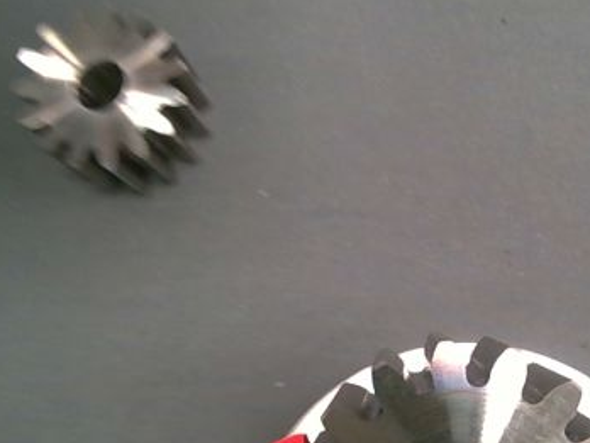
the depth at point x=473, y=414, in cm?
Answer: 7.6
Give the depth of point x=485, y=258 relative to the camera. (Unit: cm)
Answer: 20.1
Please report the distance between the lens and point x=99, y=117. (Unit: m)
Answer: 0.202
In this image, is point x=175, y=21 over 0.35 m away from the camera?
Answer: No
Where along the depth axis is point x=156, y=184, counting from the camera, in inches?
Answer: 8.8
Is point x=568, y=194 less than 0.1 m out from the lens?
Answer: No
